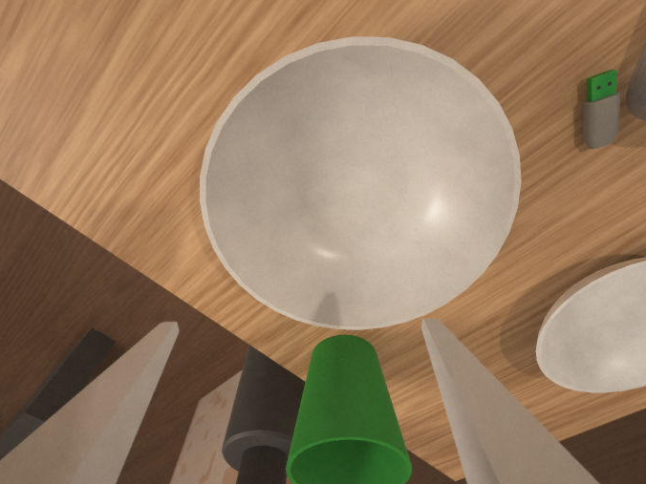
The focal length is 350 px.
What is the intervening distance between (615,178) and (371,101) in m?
0.16

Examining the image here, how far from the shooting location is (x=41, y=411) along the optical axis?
1.12m

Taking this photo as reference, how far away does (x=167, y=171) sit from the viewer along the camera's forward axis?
0.22m

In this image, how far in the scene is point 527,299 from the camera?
26.8cm

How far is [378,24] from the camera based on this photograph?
0.580 ft

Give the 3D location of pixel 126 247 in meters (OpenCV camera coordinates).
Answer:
(-0.140, 0.004, 0.251)

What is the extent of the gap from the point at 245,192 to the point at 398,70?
103mm

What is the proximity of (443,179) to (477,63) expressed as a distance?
62mm

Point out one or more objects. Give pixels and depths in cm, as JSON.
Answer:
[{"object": "cup", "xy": [347, 413], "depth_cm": 22.1}, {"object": "bowl", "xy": [360, 182], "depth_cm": 21.7}, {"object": "plug", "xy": [600, 110], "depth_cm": 18.7}]

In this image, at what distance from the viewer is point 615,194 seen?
22.2cm

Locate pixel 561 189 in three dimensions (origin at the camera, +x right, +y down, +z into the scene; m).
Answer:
(0.151, -0.033, 0.221)

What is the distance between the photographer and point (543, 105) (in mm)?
195

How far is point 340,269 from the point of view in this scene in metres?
0.24

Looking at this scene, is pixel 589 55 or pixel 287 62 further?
pixel 589 55

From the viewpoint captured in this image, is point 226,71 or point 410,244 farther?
point 410,244

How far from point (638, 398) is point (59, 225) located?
1440 millimetres

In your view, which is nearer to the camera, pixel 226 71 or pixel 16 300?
pixel 226 71

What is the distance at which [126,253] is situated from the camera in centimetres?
25.3
